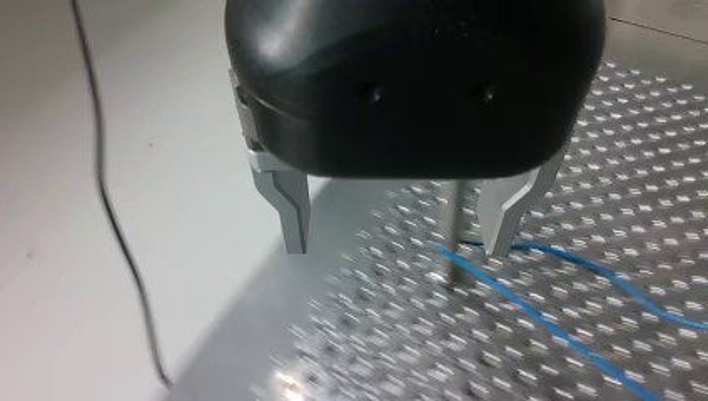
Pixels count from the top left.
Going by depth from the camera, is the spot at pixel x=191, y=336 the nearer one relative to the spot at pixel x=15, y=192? yes
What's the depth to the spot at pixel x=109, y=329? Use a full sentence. The distance from the camera to the spot at pixel x=109, y=329 is 32.8 cm.
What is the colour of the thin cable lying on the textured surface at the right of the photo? The cable is blue.
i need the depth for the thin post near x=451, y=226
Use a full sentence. The range from the camera to the thin post near x=451, y=226 is 28.2 cm.
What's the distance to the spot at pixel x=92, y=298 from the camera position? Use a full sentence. The distance between the lens and the spot at pixel x=92, y=298 is 34.4 cm.
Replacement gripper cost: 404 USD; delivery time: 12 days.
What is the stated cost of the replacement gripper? 404 USD
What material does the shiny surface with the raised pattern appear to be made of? Metal
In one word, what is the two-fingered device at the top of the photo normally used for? Gripping
